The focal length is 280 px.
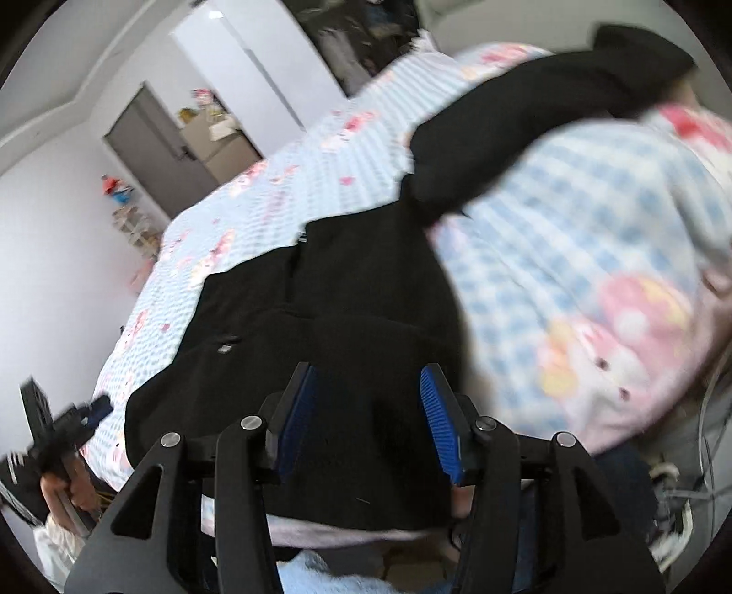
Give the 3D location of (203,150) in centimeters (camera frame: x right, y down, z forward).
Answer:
(-143.9, -135.3, 193.2)

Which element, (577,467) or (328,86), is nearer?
(577,467)

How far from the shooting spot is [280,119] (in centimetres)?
178.0

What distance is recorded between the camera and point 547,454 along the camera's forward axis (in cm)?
6.5

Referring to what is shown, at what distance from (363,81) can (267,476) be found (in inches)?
91.90

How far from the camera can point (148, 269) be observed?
2.34 metres

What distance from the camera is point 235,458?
0.06 meters

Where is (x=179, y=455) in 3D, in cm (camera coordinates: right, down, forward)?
(-5.5, 4.5, 6.0)

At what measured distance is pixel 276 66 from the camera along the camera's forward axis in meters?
1.45

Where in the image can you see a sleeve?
(525, 119)

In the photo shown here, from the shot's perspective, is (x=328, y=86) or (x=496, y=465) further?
(x=328, y=86)

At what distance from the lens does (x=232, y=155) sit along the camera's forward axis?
2.01 meters

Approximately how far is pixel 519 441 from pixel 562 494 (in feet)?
0.09

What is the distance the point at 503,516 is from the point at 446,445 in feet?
0.12

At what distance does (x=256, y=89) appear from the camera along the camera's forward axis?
1571 mm

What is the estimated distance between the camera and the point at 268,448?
0.07m

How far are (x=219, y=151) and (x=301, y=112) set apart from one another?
2.703ft

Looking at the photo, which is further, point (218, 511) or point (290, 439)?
point (290, 439)
